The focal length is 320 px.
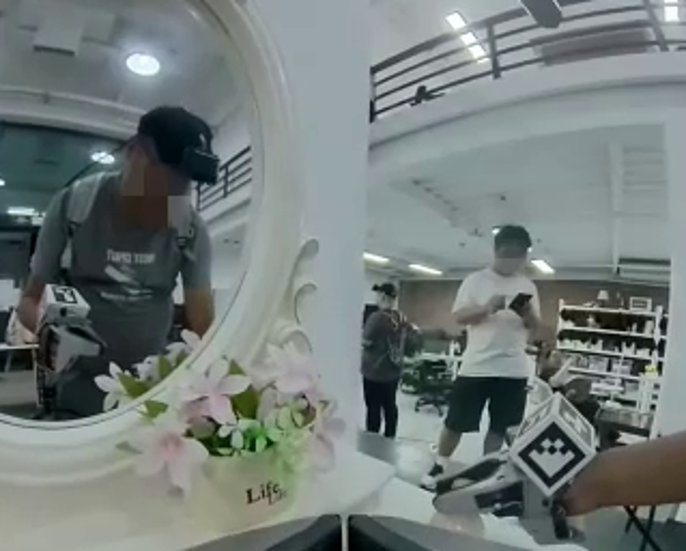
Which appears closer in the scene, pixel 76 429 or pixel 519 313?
pixel 76 429

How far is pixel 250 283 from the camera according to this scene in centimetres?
40.7

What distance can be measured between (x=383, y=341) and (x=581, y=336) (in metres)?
4.053

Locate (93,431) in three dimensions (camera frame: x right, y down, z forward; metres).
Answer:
(-0.248, 0.139, 0.247)

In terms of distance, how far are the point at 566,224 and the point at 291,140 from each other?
4.322m

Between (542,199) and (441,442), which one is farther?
(542,199)

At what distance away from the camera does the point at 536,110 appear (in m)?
2.038

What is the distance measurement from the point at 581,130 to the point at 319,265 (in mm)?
2276

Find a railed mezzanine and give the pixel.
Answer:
(586, 46)

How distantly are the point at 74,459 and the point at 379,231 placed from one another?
4.465 meters

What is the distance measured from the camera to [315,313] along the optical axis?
50.3cm

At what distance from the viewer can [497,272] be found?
1920 mm

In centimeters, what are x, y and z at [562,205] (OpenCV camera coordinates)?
(239.1, -87.3, 328.4)

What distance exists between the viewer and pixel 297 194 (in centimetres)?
46.0

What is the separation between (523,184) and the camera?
3065 mm

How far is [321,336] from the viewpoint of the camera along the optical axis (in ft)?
1.694

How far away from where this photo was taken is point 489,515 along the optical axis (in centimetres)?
31.1

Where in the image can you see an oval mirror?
(52,216)

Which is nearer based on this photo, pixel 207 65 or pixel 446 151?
pixel 207 65
